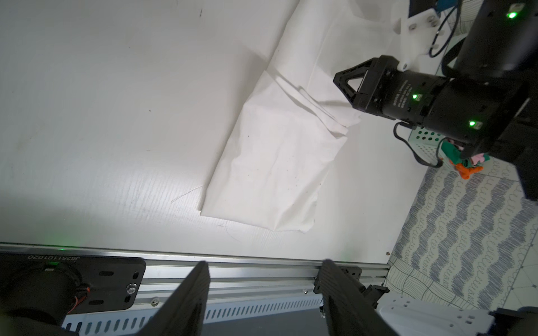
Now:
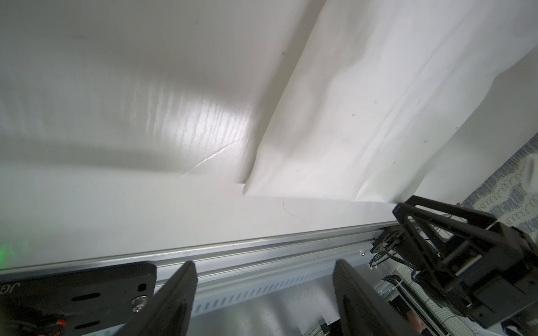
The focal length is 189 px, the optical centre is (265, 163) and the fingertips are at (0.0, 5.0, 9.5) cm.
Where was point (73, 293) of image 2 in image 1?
[101, 268]
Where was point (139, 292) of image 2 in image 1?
[133, 279]
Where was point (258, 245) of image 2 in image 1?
[215, 261]
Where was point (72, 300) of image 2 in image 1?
[99, 273]
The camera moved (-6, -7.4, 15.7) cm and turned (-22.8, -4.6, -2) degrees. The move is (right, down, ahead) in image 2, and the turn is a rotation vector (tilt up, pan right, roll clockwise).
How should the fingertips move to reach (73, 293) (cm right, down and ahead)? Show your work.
Same point in image 1: (101, 268)
Lens distortion: small
Corrected for the turn = (101, 268) rotated by (22.8, 4.6, 2) degrees = (140, 176)
Shift in y = 176 - 293 = -117 px
Pixels from centre = 176 - 163 = 13 px
Depth = (focal length * move down - pixels from centre * move ahead) / shift = (189 * (-7.4) - 13 * 15.7) / (-117) = (-1398.6 - 204.1) / (-117) = -1602.7 / (-117) = 13.7 cm
Right of the camera ~ -14.0 cm
Down from the camera ~ 8.9 cm
Offset = (right, down, depth) - fingertips = (-14.0, 8.9, 13.7) - (0.0, 5.0, 9.5) = (-14.0, 3.9, 4.2) cm
Between the fingers? no
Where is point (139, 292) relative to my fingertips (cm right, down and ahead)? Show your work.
Same point in image 1: (133, 279)
Lens distortion: small
Corrected for the turn = (133, 279) rotated by (22.8, 4.6, 2) degrees = (168, 186)
Shift in y = 186 - 292 = -106 px
Pixels from centre = 186 - 163 = 23 px
Depth = (focal length * move down - pixels from centre * move ahead) / shift = (189 * (-7.4) - 23 * 15.7) / (-106) = (-1398.6 - 361.1) / (-106) = -1759.7 / (-106) = 16.6 cm
Right of the camera ~ -11.1 cm
Down from the camera ~ 10.6 cm
Offset = (right, down, depth) - fingertips = (-11.1, 10.6, 16.6) - (0.0, 5.0, 9.5) = (-11.1, 5.6, 7.1) cm
Between the fingers? no
